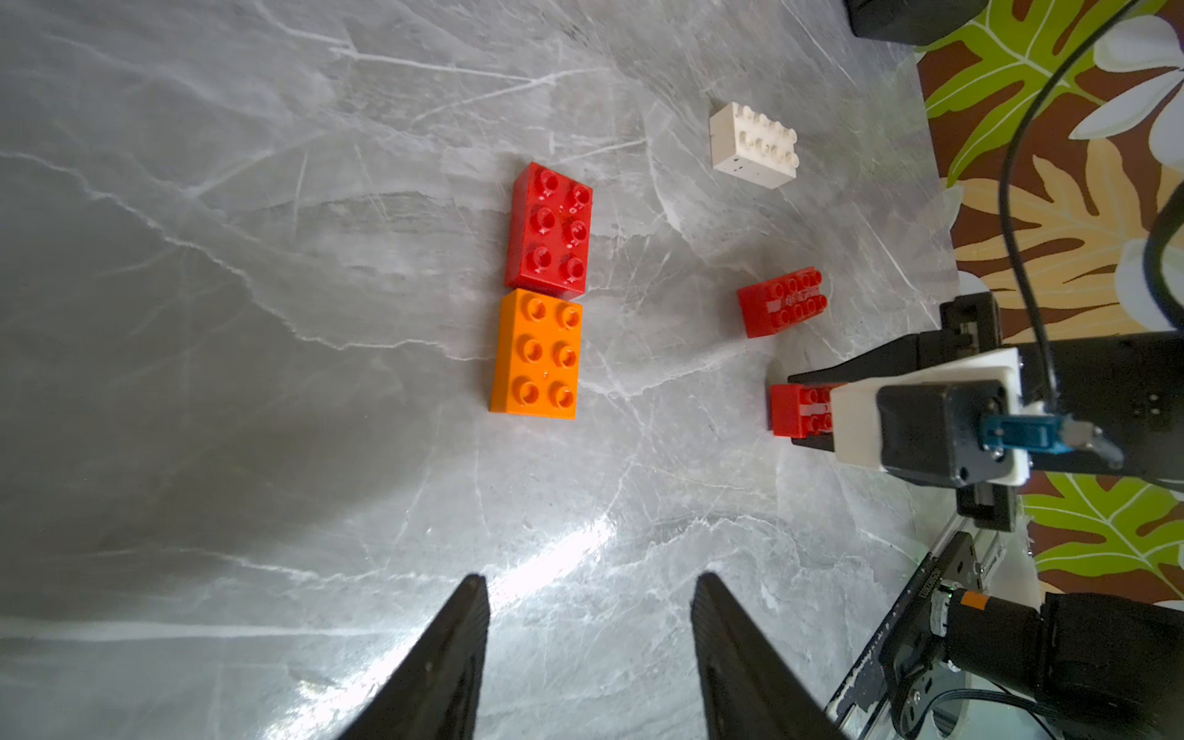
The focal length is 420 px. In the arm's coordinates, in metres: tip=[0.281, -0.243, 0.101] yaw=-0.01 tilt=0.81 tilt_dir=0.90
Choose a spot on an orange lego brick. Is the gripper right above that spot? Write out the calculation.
Orange lego brick: pixel (536, 376)
Spot straight below the gripper: (469, 525)
Offset right in the picture ≈ 0.018 m
Offset up in the picture ≈ 0.056 m
Picture right, in the arm's axes = (cos(yaw), sin(yaw)) = (cos(-0.01), sin(-0.01)) = (1.000, -0.010)
Picture up, in the arm's axes = (-sin(yaw), cos(yaw)) = (0.010, 1.000)
Move = offset right × picture right + offset up × picture up = 0.018 × (1.000, -0.010) + 0.056 × (0.010, 1.000) = (0.019, 0.056) m
New position = tip + move = (0.281, -0.243) + (0.019, 0.056) = (0.300, -0.187) m
Length of the move = √(0.019² + 0.056²) = 0.059 m
Lined up (within 0.02 m)? 0.059 ≥ 0.02, so no
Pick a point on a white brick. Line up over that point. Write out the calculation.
White brick: pixel (754, 152)
Spot straight below the gripper: (469, 525)
Offset right in the picture ≈ 0.166 m
Offset up in the picture ≈ 0.199 m
Picture right, in the arm's axes = (cos(yaw), sin(yaw)) = (cos(-0.01), sin(-0.01)) = (1.000, -0.010)
Picture up, in the arm's axes = (-sin(yaw), cos(yaw)) = (0.010, 1.000)
Move = offset right × picture right + offset up × picture up = 0.166 × (1.000, -0.010) + 0.199 × (0.010, 1.000) = (0.168, 0.197) m
New position = tip + move = (0.281, -0.243) + (0.168, 0.197) = (0.449, -0.046) m
Length of the move = √(0.168² + 0.197²) = 0.259 m
Lined up before moving (within 0.02 m)? 0.259 ≥ 0.02, so no
